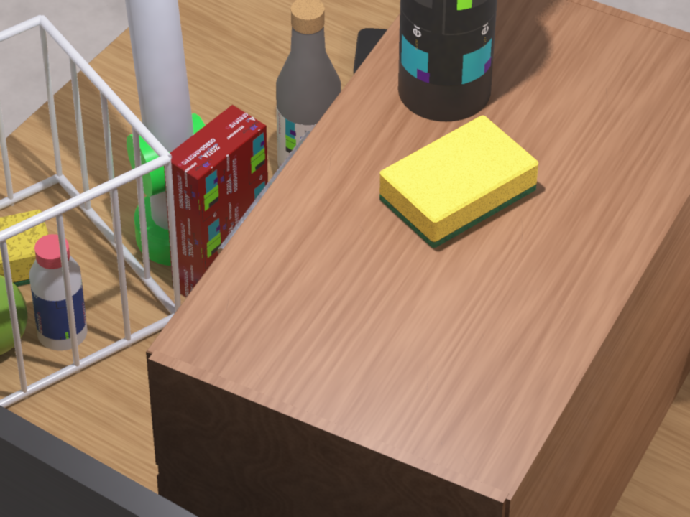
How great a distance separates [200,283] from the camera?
1.860 metres

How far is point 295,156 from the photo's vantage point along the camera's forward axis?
6.406 ft

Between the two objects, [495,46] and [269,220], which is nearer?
[269,220]

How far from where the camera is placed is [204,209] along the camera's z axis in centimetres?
214.8

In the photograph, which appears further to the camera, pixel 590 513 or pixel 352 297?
pixel 590 513

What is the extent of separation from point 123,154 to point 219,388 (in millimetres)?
645

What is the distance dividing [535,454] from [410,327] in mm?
147

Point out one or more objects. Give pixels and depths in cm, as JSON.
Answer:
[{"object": "sponge", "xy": [458, 181], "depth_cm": 187.4}, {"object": "box", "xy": [215, 187], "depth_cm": 214.4}]

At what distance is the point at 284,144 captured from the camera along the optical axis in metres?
2.275

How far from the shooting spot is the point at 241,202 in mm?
2192

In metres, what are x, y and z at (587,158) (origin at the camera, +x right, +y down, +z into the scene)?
(0.192, -0.080, 1.936)

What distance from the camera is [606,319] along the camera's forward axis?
1.822 meters

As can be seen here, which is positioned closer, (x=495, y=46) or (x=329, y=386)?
(x=329, y=386)

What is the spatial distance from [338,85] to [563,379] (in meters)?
0.544

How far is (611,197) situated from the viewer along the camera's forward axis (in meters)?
1.907

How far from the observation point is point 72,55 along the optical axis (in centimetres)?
216.2

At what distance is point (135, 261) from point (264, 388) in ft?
1.708

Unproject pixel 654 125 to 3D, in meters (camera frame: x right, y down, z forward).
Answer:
(0.249, -0.107, 1.962)
